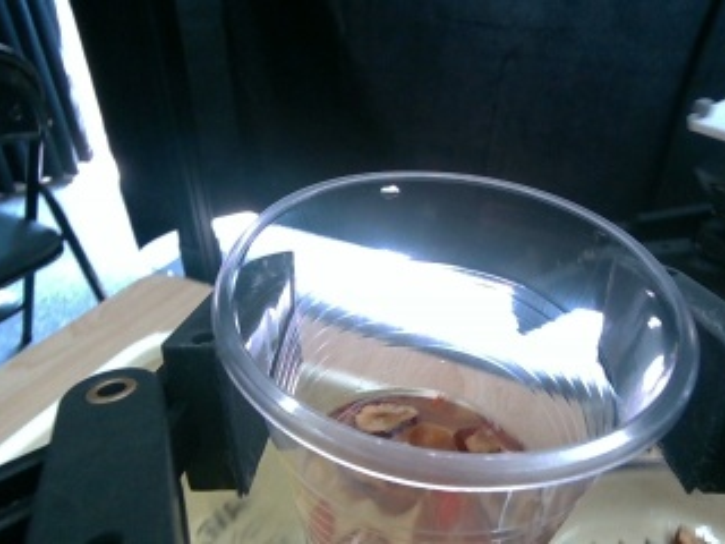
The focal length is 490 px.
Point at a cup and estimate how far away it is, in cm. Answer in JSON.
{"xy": [456, 345], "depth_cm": 14.6}
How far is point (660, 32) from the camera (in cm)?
91.5
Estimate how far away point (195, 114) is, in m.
1.297
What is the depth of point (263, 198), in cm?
149.1
